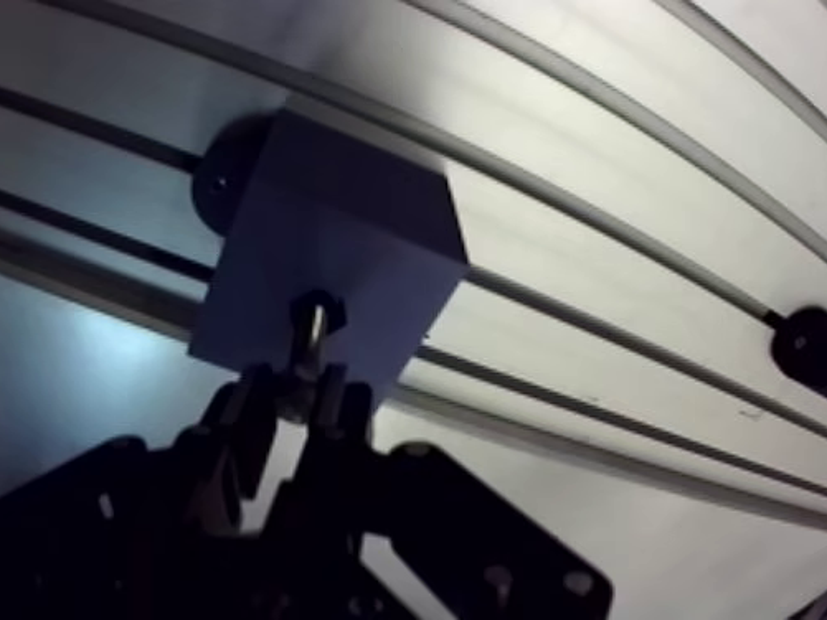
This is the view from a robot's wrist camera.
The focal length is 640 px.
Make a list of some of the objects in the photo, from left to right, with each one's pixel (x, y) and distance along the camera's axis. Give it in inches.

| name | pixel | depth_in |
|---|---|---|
| black plastic part | [220, 180] | 9.4 |
| gray box | [359, 223] | 7.5 |

